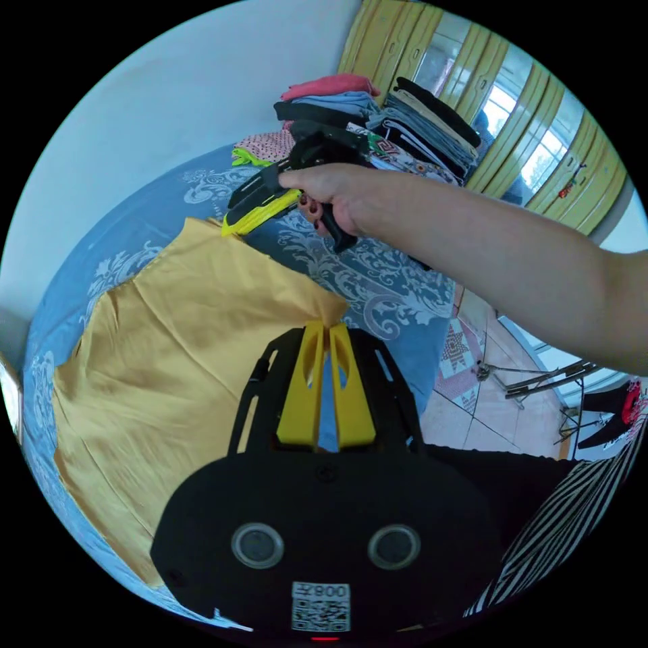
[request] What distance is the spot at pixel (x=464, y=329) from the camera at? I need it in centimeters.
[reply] It's 122.3 centimeters away.
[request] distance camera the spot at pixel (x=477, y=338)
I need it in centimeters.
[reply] Looks like 123.1 centimeters.
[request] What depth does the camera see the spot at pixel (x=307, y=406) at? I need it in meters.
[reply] I'd say 0.073 meters.
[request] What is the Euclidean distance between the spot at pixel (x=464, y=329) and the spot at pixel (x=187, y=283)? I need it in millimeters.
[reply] It comes to 1605 millimeters.
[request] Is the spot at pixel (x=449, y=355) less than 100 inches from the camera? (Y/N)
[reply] Y
